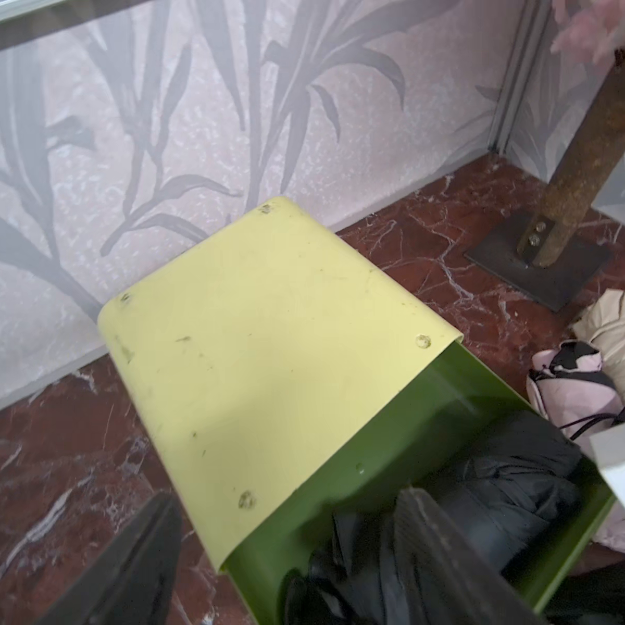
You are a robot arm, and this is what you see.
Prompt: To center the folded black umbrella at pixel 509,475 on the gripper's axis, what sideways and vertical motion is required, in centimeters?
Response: Right 12.2 cm, then down 7.4 cm.

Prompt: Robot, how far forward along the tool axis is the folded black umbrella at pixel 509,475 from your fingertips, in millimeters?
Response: 71 mm.

